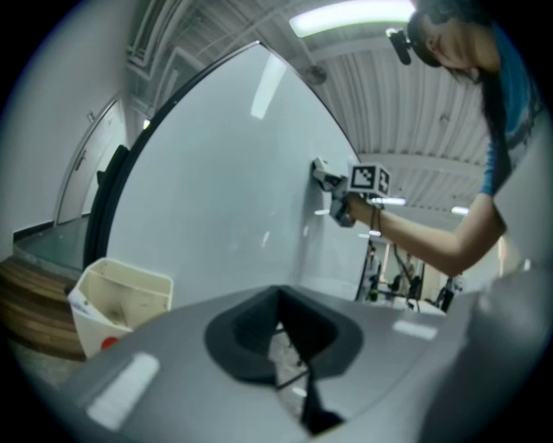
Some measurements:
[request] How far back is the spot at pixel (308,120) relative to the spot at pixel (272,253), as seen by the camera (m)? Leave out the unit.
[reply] 0.086
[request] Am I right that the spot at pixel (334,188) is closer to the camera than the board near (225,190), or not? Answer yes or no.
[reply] No.
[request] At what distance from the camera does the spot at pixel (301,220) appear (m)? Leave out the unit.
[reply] 0.363
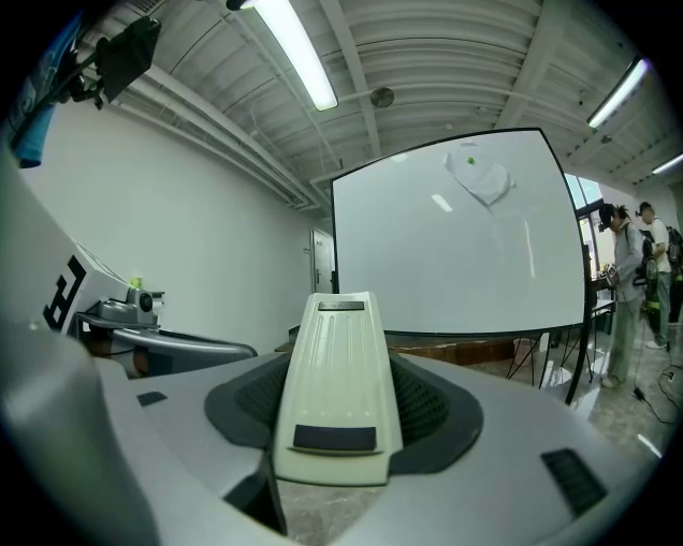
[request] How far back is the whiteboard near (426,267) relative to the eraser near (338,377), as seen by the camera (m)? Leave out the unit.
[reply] 0.587
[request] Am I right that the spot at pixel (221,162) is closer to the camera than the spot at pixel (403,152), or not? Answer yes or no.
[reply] No.
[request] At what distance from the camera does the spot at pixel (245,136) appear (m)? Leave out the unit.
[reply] 1.234
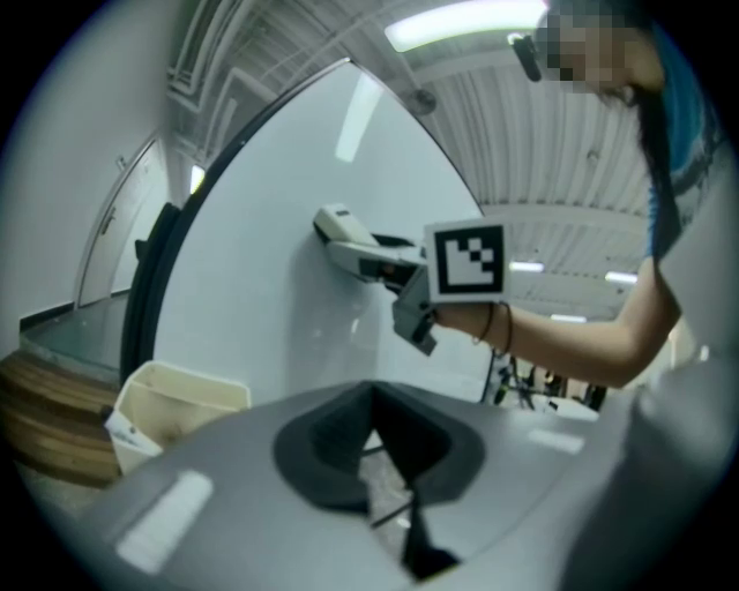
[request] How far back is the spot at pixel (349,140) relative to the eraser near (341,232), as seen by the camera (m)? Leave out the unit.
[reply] 0.060
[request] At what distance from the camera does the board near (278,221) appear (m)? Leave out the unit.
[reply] 0.202
